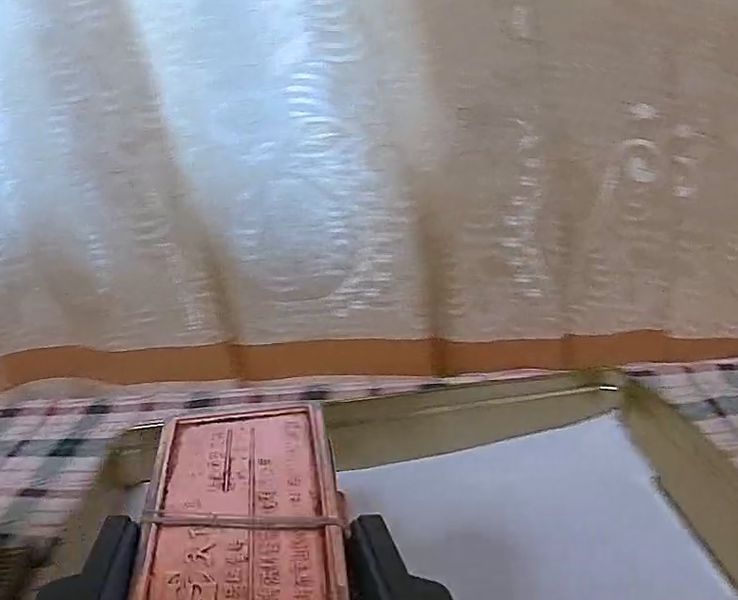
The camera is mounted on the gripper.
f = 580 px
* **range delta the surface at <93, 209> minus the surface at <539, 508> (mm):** 107
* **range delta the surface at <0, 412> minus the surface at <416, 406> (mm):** 101
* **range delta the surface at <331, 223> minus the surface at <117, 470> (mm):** 124
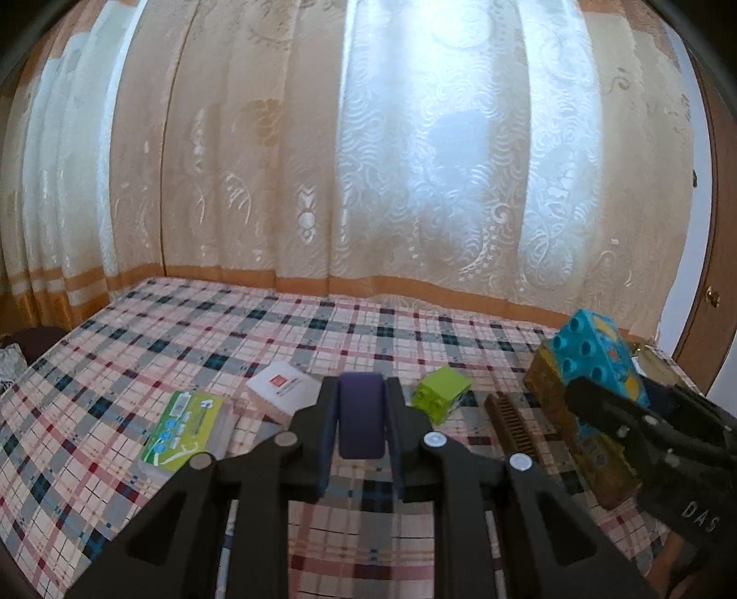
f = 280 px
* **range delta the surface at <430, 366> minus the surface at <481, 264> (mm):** -86
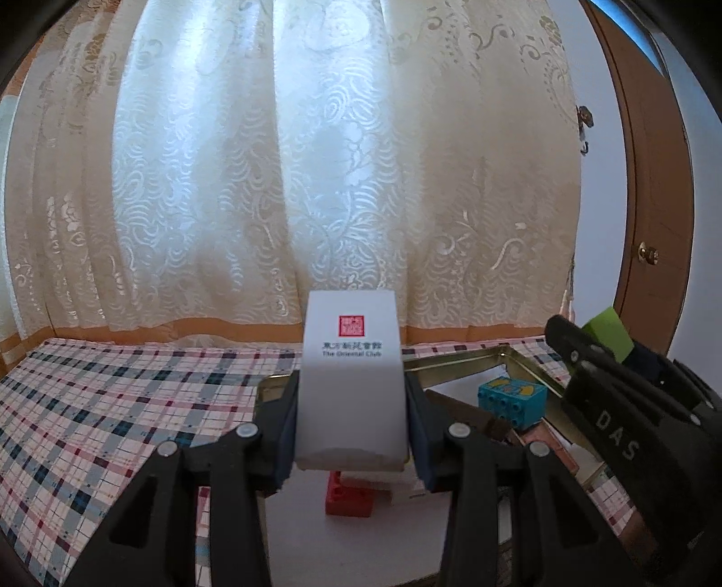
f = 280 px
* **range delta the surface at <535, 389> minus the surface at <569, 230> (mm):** -130
